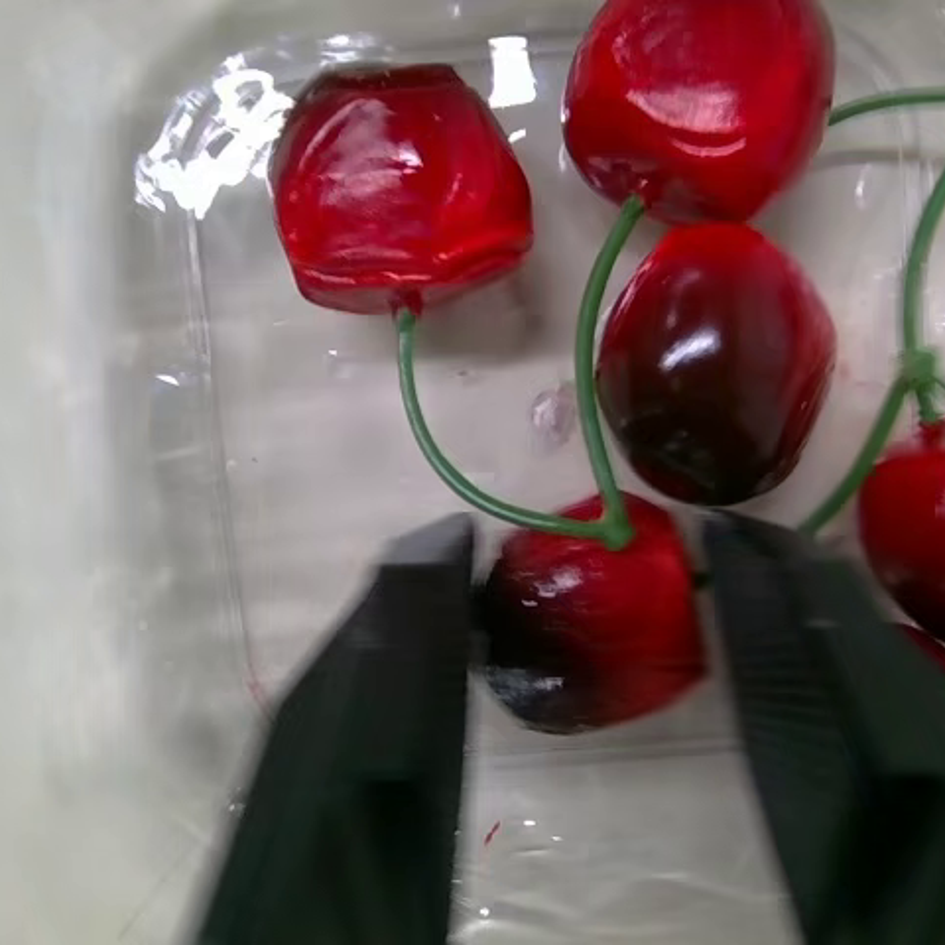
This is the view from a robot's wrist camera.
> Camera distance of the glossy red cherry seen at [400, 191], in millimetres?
About 86 mm.
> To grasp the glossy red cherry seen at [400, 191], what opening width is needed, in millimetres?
About 29 mm.
